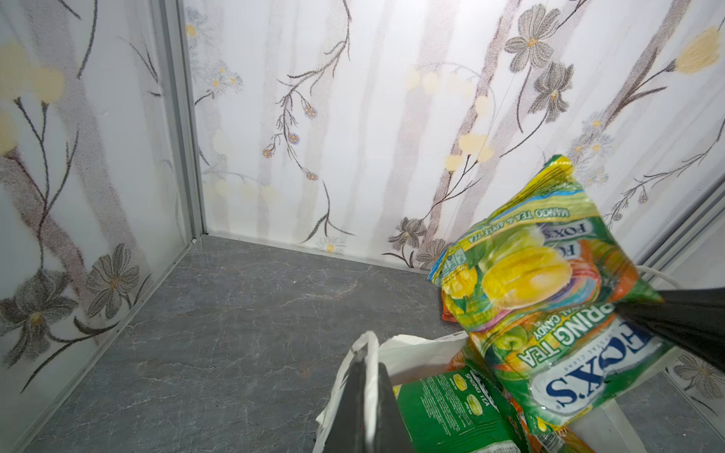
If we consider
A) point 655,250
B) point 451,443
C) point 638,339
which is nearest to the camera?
point 638,339

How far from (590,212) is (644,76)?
0.596 meters

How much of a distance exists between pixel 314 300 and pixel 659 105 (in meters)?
0.806

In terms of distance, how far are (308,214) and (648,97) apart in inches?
29.75

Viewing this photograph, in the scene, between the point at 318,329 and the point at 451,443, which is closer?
the point at 451,443

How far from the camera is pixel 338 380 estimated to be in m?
0.133

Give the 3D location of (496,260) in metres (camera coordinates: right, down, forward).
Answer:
(0.094, 0.022, 0.180)

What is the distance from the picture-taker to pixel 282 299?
51.8cm

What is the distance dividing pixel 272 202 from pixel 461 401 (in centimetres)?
52.2

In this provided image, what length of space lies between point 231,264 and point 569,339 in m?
0.564

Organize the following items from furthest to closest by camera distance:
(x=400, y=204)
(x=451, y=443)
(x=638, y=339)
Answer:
1. (x=400, y=204)
2. (x=451, y=443)
3. (x=638, y=339)

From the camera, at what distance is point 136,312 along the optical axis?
1.478 feet

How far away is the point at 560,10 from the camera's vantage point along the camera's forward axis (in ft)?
1.449

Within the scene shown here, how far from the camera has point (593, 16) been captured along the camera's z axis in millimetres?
446

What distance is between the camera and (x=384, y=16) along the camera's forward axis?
44.1 centimetres

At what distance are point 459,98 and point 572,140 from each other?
27.8cm

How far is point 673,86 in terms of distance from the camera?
0.502m

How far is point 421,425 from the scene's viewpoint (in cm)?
23.6

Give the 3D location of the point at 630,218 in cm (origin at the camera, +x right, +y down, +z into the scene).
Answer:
(70.1, -2.1, 66.0)

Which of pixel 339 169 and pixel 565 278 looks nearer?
pixel 565 278

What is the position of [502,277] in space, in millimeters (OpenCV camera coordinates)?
(95, 32, 174)

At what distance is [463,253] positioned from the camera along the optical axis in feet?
0.653
